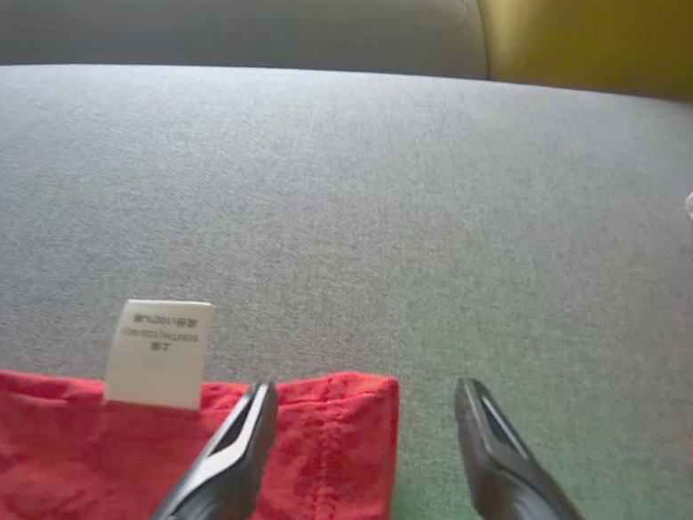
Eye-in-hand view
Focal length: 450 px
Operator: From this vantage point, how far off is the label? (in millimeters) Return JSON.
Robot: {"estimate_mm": 131}
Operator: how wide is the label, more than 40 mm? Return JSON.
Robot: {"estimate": false}
